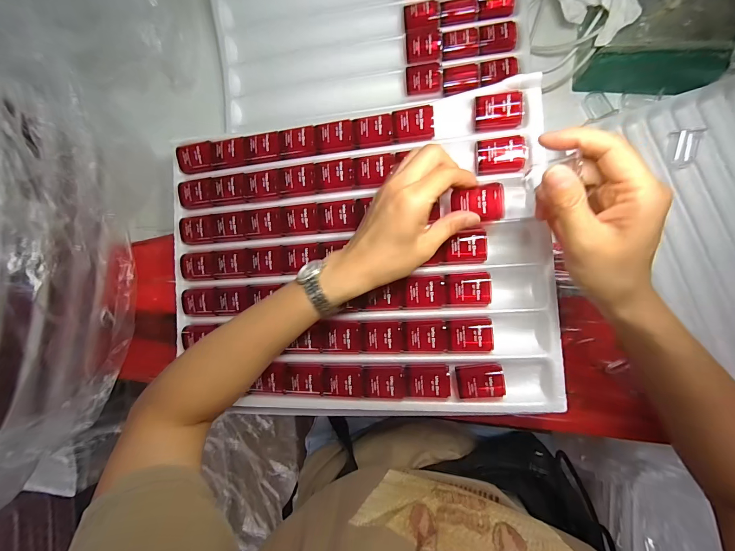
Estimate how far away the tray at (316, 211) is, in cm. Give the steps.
Endpoints: (174, 242), (551, 242)
Real span: about 37.7 cm
Span in the image = 551 - 174 = 377 px
Focal length: about 320 px
Depth = focal length * real span / span in the image = 320 * 37.7 / 377 = 32.0 cm
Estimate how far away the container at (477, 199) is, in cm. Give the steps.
Endpoints: (450, 202), (504, 202)
Real span: about 4.5 cm
Span in the image = 504 - 450 = 54 px
Depth = focal length * real span / span in the image = 320 * 4.5 / 54 = 26.7 cm
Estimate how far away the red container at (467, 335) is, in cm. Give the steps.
Endpoints: (448, 335), (493, 335)
Real span: about 4.1 cm
Span in the image = 493 - 448 = 45 px
Depth = focal length * real span / span in the image = 320 * 4.1 / 45 = 29.2 cm
